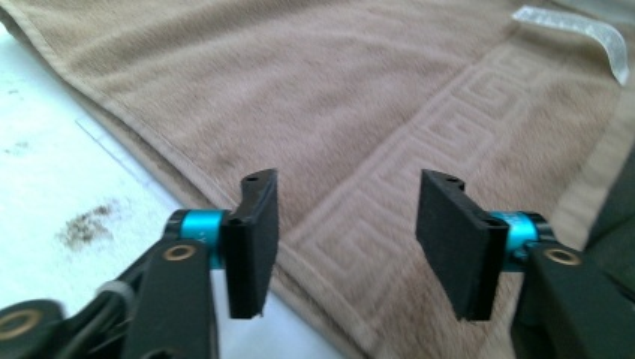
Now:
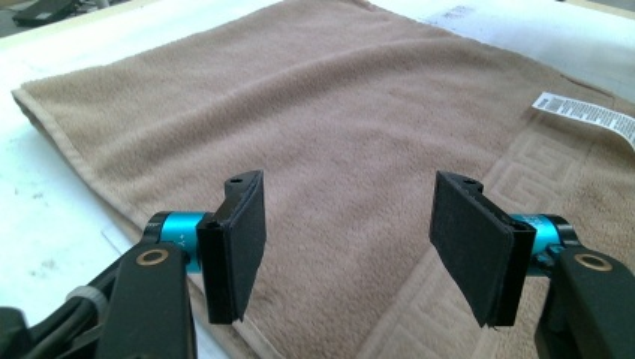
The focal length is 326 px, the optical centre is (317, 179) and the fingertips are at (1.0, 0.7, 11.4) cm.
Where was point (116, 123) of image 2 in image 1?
[91, 29]
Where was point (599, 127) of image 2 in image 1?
[577, 35]
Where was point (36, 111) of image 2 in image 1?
[9, 8]
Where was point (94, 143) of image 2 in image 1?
[68, 43]
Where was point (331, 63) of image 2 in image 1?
out of view
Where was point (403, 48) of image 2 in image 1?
out of view
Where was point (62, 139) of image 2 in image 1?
[35, 36]
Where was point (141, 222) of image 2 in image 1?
[114, 109]
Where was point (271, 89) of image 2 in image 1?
[249, 1]
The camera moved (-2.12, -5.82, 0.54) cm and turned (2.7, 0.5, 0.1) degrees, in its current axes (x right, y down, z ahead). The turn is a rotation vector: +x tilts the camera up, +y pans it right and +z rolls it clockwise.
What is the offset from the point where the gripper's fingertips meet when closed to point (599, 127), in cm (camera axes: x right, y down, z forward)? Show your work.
Same point in image 1: (577, 35)
Lens distortion: small
Without the rotation = (577, 35) rotated by (-2.7, -0.5, -0.1) degrees = (567, 53)
Disparity in y = 53 − 127 = -74 px
Pixels from centre = 53 − 179 = -126 px
Depth = (focal length × move down − pixels from centre × move ahead) / disparity = (326 × (-5.82) − (-126) × 0.54) / (-74) = (-1897.32 − (-68.04)) / (-74) = -1829.28 / (-74) = 24.7 cm
Right of the camera ≈ 21.6 cm
Down from the camera ≈ -4.0 cm
From the fingertips = (right, down, depth) − fingertips = (21.6, -4.0, 24.7) − (1.0, 0.7, 11.4) = (20.6, -4.7, 13.3) cm
Between the fingers? no
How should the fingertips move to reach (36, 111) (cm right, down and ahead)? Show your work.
Same point in image 1: (9, 8)
Lens distortion: small
Without the rotation = (9, 8) rotated by (-2.7, -0.5, -0.1) degrees = (11, 26)
Disparity in y = 26 − 111 = -85 px
Pixels from centre = 26 − 179 = -153 px
Depth = (focal length × move down − pixels from centre × move ahead) / disparity = (326 × (-5.82) − (-153) × 0.54) / (-85) = (-1897.32 − (-82.62)) / (-85) = -1814.7 / (-85) = 21.3 cm
Right of the camera ≈ -18.6 cm
Down from the camera ≈ -4.5 cm
From the fingertips = (right, down, depth) − fingertips = (-18.6, -4.5, 21.3) − (1.0, 0.7, 11.4) = (-19.6, -5.2, 9.9) cm
Between the fingers? no
